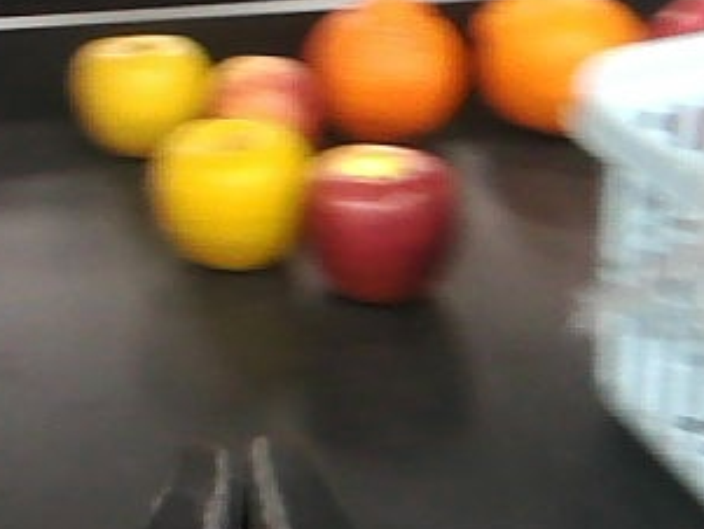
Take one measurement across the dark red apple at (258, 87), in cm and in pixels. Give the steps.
Actual size ≈ 7.3 cm
Endpoints: (211, 75), (324, 105)
Size in the image = √((324 − 211)² + (105 − 75)²) = 117 px
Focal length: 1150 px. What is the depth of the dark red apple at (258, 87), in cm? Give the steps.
Distance = focal length × actual size / size in the image = 1150 × 7.3 / 117 = 71.8 cm
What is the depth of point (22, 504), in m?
0.47
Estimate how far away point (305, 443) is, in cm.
49.9
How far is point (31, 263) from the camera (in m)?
0.64
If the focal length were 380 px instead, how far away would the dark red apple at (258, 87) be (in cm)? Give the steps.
Distance = focal length × actual size / size in the image = 380 × 7.3 / 117 = 23.7 cm
